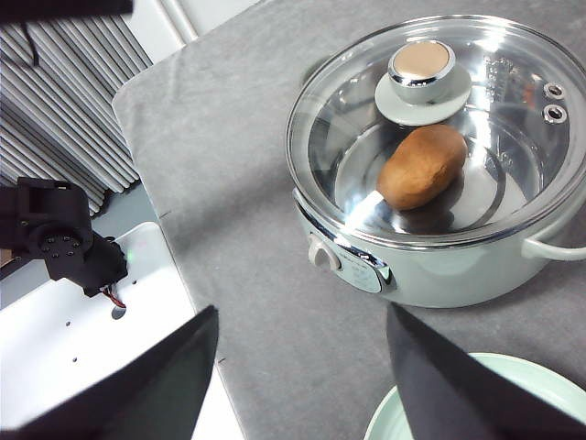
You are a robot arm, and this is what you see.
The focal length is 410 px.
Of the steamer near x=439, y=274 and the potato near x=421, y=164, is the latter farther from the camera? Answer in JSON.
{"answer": true}

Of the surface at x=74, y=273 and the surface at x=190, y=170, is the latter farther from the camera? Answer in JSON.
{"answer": true}

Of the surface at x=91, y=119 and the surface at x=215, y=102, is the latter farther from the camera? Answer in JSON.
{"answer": false}

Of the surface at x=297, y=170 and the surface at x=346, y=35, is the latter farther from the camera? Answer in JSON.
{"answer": true}

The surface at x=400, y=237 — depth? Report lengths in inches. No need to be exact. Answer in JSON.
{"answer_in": 12}

